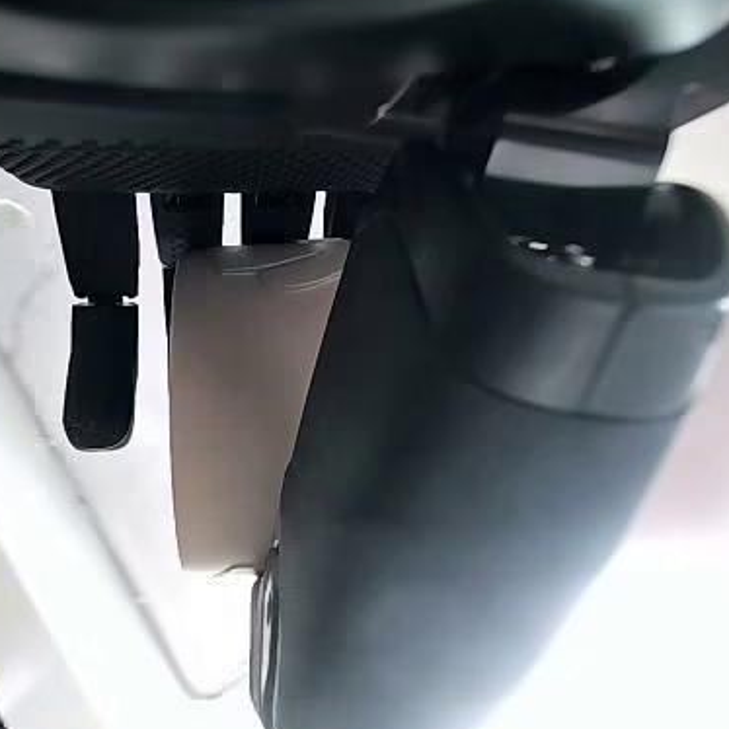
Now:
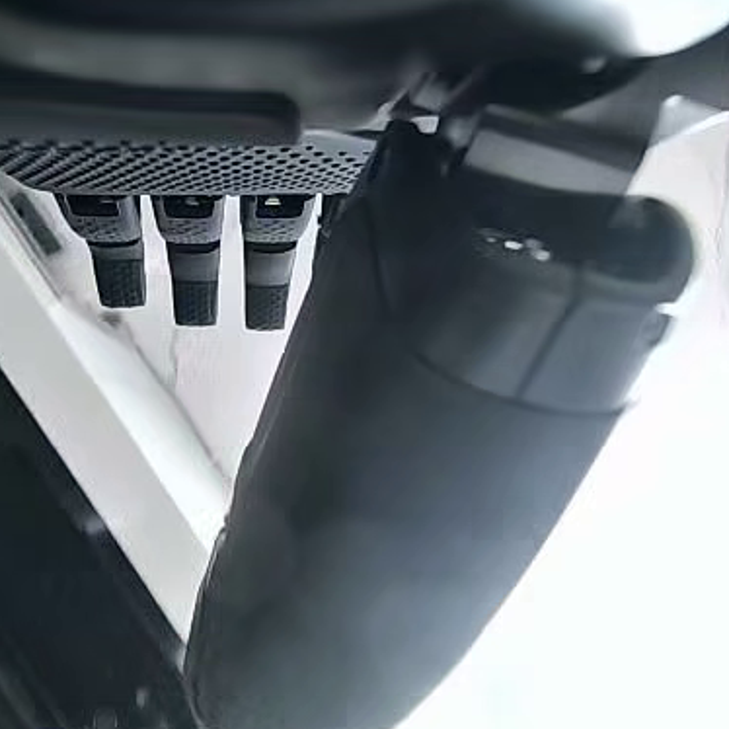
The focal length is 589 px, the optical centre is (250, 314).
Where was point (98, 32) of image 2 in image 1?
on the gripper
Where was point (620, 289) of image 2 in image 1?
on the gripper
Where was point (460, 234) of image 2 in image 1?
on the gripper
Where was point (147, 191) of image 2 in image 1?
on the gripper
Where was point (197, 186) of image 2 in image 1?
on the gripper
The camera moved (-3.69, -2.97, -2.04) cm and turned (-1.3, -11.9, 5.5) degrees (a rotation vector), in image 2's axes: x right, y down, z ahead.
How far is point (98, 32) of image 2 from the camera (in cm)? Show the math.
In image 1: it moves with the camera, so can't triangulate
Depth by eye ≈ 5.1 cm
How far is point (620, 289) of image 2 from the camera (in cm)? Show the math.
In image 1: it moves with the camera, so can't triangulate
Depth by eye ≈ 5.2 cm
